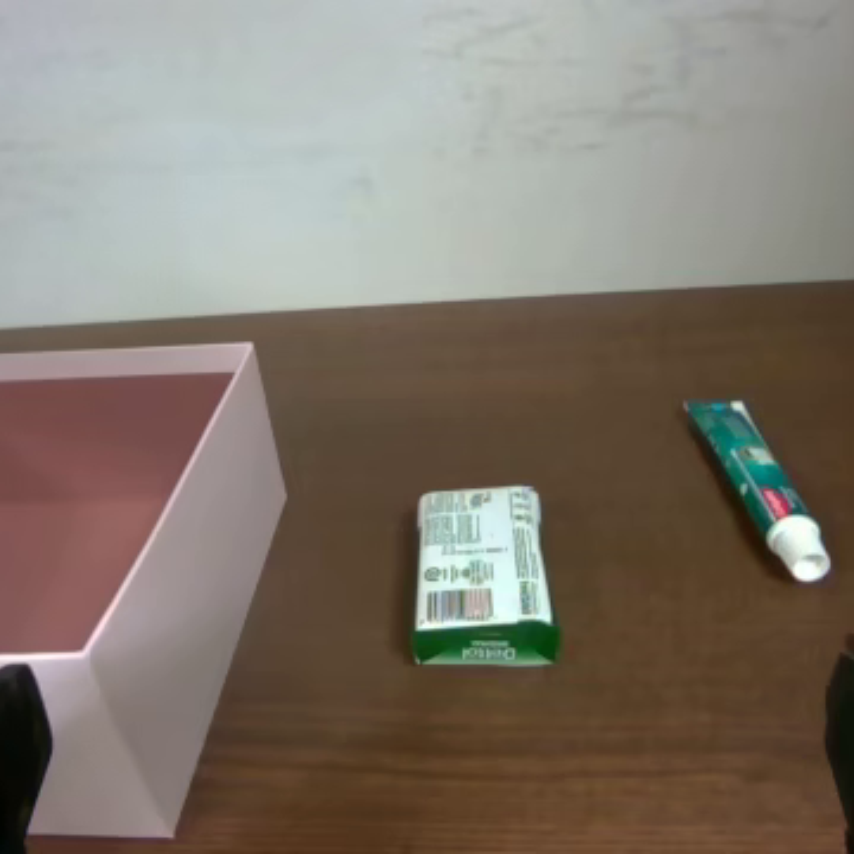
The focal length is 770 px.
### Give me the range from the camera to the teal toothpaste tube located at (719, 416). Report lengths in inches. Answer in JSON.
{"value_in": 16.5}

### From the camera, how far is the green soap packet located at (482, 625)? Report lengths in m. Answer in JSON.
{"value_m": 0.291}

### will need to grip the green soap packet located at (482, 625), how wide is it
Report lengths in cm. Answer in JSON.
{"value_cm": 5.1}

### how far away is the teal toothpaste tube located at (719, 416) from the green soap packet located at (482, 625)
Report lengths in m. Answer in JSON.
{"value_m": 0.207}

